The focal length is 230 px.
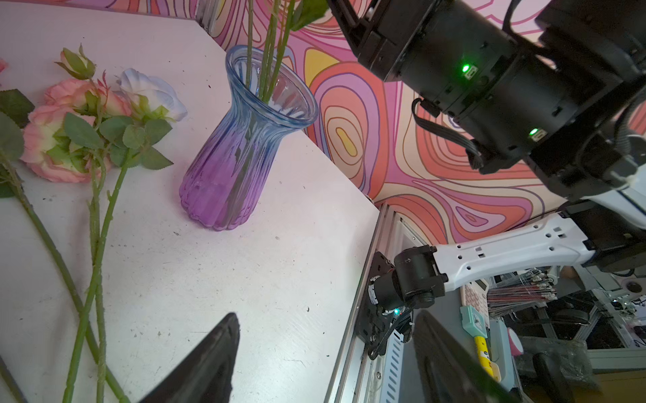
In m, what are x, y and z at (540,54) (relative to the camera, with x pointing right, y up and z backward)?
(0.137, 0.086, -0.144)

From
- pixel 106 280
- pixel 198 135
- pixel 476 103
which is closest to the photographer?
pixel 476 103

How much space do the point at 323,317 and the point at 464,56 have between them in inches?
14.50

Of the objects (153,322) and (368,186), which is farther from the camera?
(368,186)

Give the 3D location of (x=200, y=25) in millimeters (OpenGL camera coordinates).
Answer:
(-357, 462, -645)

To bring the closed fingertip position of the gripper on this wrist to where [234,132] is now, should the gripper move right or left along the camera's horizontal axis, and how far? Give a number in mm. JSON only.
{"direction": "left", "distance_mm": 98}

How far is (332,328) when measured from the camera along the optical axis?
375 mm

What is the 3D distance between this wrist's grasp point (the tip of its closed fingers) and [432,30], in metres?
0.177

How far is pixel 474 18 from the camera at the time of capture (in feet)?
0.475

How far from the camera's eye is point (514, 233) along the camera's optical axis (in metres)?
0.353

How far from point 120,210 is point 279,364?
0.907 ft

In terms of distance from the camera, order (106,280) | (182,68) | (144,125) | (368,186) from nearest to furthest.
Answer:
(106,280) < (144,125) < (182,68) < (368,186)

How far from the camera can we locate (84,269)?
0.775 feet

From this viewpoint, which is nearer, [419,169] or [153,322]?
[153,322]

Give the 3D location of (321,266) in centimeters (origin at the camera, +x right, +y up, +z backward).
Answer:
(-0.7, -12.2, -42.9)

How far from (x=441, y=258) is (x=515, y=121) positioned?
0.270 m

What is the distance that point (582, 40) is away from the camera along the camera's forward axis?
12.5cm

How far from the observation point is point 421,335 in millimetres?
88

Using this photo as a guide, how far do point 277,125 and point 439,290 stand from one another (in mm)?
334

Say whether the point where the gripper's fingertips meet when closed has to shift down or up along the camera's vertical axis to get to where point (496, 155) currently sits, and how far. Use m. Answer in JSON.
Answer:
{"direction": "up", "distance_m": 0.081}

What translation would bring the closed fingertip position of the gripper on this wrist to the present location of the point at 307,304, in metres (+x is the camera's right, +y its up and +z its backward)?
(-0.029, -0.113, -0.276)

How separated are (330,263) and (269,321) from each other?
0.524ft

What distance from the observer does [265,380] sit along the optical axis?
28.1cm

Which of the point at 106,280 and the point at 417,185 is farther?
the point at 417,185

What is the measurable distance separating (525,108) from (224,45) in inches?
30.73

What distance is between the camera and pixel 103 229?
0.256 metres

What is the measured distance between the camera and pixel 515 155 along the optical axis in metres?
0.162
